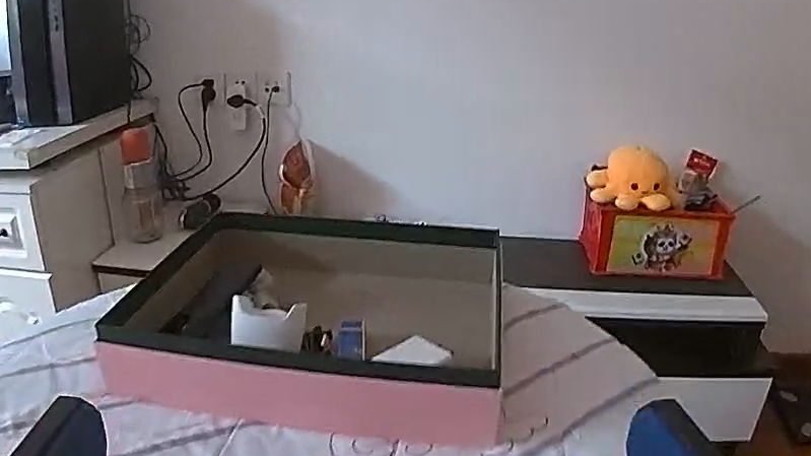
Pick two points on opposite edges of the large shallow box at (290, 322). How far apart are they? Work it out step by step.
Real span ≈ 30.6 cm
Endpoints: (111, 307), (501, 341)
Span in the image = √((501 - 111)² + (341 - 307)²) = 391 px
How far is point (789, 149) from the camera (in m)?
1.320
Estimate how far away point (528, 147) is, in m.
1.447
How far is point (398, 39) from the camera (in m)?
1.411
